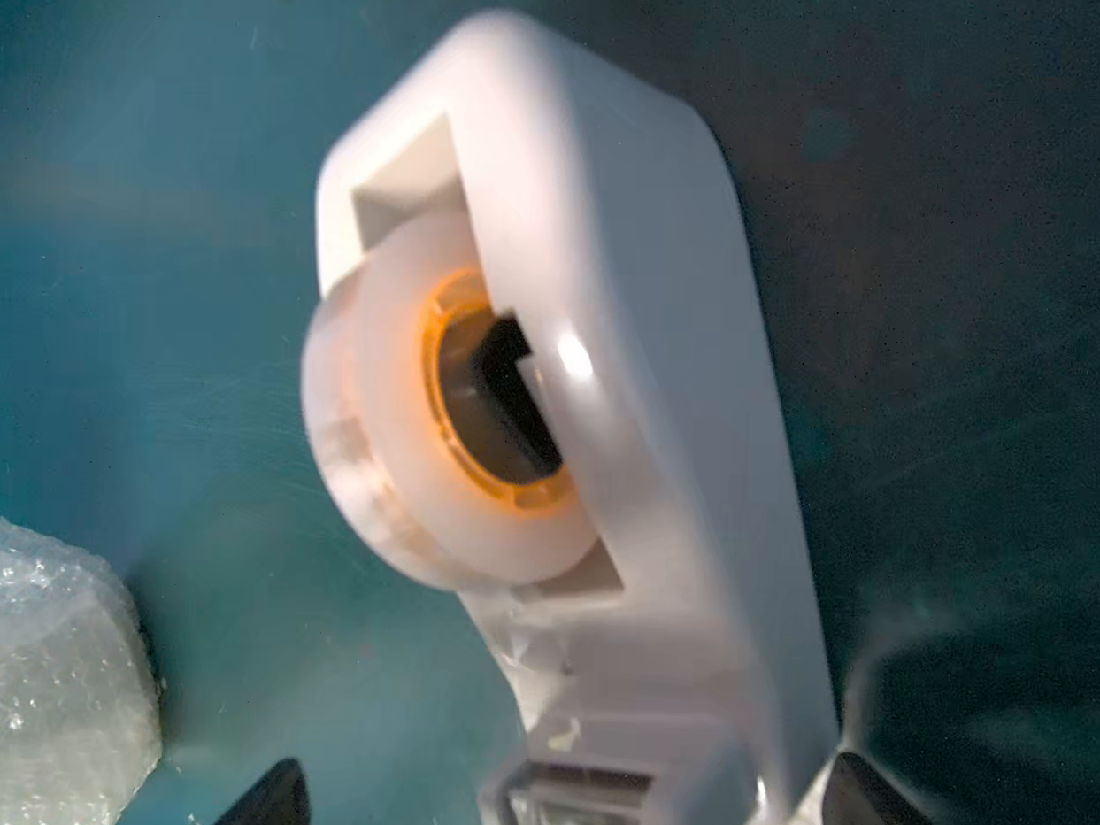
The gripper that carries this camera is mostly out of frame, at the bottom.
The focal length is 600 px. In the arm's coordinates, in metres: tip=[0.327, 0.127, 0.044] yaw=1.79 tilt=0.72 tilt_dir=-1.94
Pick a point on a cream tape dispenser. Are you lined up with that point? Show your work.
Cream tape dispenser: pixel (621, 406)
Where the gripper would land if lowered straight down: (553, 811)
Offset right in the image ≈ 0.016 m
Offset up in the image ≈ 0.060 m
Image right, in the arm's axes = (cos(yaw), sin(yaw)) = (cos(1.79), sin(1.79)) = (-0.217, 0.976)
Image up, in the arm's axes = (-sin(yaw), cos(yaw)) = (-0.976, -0.217)
Move = offset right × image right + offset up × image up = 0.016 × (-0.217, 0.976) + 0.060 × (-0.976, -0.217) = (-0.062, 0.003) m
Target = tip + move = (0.327, 0.127) + (-0.062, 0.003) = (0.265, 0.130) m
Distance to move = √((-0.062)² + 0.003²) = 0.062 m
Lined up (within 0.02 m)? 0.062 ≥ 0.02, so no
